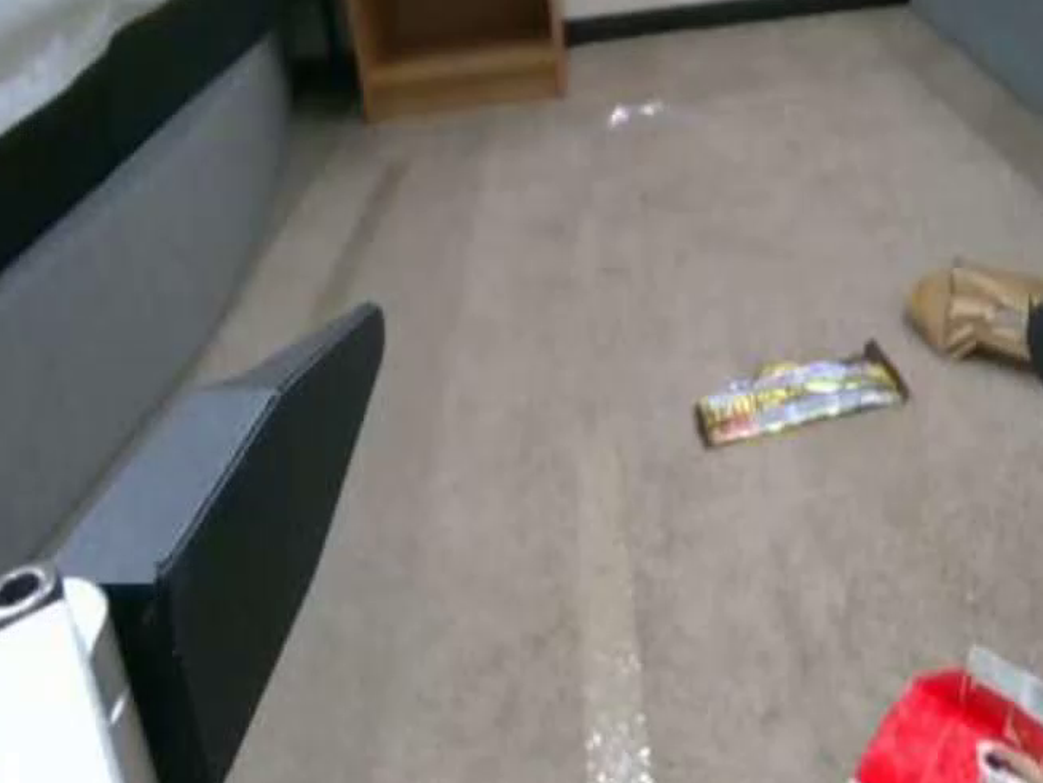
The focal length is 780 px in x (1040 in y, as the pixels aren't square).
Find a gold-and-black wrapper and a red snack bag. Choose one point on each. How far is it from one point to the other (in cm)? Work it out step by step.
Gold-and-black wrapper: pixel (798, 394), depth ≈ 76.3 cm
Red snack bag: pixel (1002, 767), depth ≈ 43.2 cm
Difference in the image plane ≈ 13.8 cm
Depth difference = 76.3 - 43.2 = 33.1 cm
Straight-line distance = √(difference in the image plane² + depth difference²) = √(13.8² + 33.1²) = 35.9 cm
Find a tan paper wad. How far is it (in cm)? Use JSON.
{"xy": [989, 310], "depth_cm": 78.2}
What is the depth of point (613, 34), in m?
1.838
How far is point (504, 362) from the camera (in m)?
0.870
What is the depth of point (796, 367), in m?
0.806
